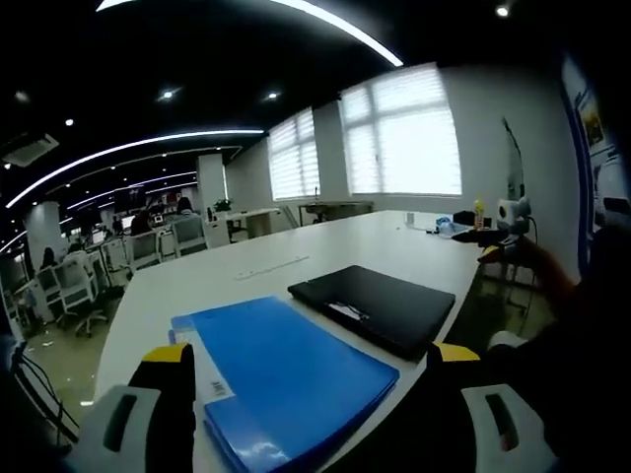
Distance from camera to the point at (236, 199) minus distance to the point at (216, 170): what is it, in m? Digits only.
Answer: 1.49
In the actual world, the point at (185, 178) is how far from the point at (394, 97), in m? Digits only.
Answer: 6.48
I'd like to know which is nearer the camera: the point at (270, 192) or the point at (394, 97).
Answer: point at (394, 97)
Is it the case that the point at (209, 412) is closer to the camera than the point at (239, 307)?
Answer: Yes.
